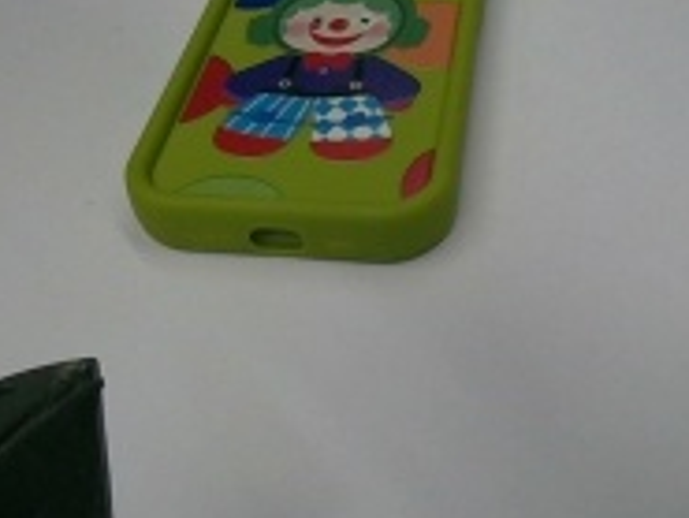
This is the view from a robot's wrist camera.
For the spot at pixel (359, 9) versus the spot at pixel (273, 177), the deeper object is the spot at pixel (359, 9).
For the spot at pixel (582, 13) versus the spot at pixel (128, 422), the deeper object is the spot at pixel (582, 13).
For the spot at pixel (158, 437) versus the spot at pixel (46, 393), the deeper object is the spot at pixel (158, 437).
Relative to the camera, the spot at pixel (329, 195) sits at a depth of 18.0 cm.
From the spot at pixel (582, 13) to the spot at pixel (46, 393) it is 20.0 cm.
